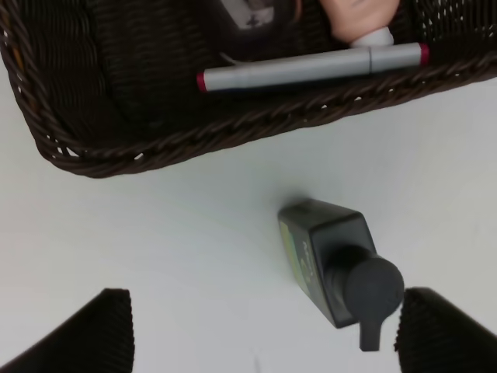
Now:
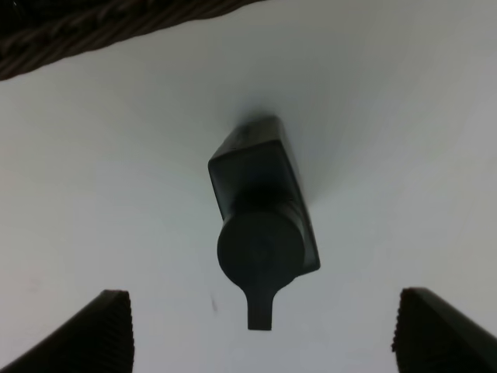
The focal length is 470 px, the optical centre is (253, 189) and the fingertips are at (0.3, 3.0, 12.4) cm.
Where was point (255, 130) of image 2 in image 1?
[314, 208]
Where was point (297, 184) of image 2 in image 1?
[373, 245]
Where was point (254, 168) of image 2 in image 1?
[344, 234]
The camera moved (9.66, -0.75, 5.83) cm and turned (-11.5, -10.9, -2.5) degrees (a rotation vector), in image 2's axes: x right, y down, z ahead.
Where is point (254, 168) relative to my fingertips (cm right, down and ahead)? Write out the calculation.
Match in image 1: (344, 234)
Lens distortion: small
Corrected for the turn = (344, 234) rotated by (11.5, 10.9, 2.5) degrees = (442, 145)
Parallax in x = 442 - 254 = 188 px
Pixels from centre = 442 - 253 = 189 px
Depth = (focal length × move right - pixels from centre × move ahead) / parallax = (470 × 9.66 - 189 × 5.83) / 188 = (4540.2 - 1101.87) / 188 = 3438.33 / 188 = 18.3 cm
Right of the camera = (x - centre x) × depth / focal length = (254 - 253) × 18.3 / 470 = 0.0 cm
Down from the camera = (y - centre y) × depth / focal length = (168 - 189) × 18.3 / 470 = -0.8 cm
From the fingertips = (right, down, depth) - fingertips = (0.0, -0.8, 18.3) - (0.3, 3.0, 12.4) = (-0.3, -3.8, 5.9) cm
Is that point where the fingertips would close? no
